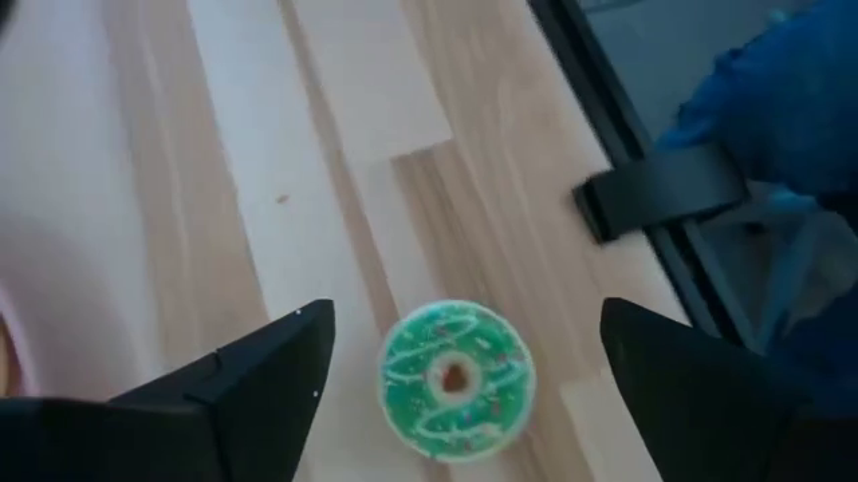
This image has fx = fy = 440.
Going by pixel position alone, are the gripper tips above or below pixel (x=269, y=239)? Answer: Below
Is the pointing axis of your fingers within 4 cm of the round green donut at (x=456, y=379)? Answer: Yes
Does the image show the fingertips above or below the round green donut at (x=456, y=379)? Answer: Above
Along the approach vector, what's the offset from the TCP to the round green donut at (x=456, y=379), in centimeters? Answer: Approx. 1.1 cm
